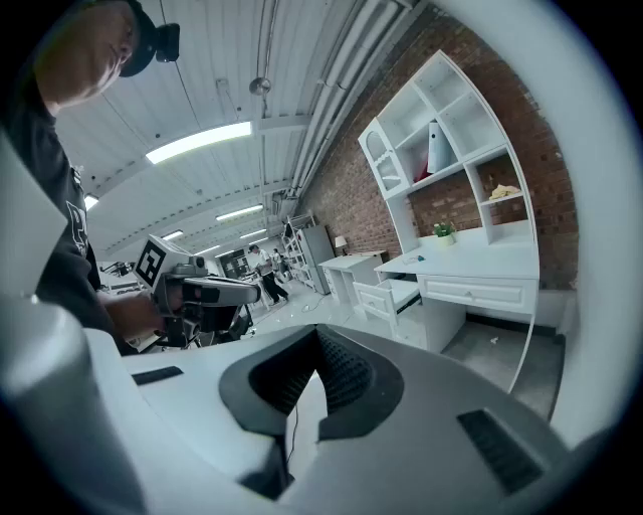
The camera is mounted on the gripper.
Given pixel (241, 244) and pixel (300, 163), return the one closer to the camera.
pixel (300, 163)
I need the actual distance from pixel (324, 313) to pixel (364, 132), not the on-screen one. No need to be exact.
247 cm
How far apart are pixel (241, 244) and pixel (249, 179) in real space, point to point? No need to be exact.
215 cm
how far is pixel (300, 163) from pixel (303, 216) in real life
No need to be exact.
152 cm
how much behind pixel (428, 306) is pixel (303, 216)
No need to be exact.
297 cm
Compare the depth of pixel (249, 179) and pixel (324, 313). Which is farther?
pixel (249, 179)
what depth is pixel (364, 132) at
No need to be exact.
112 cm
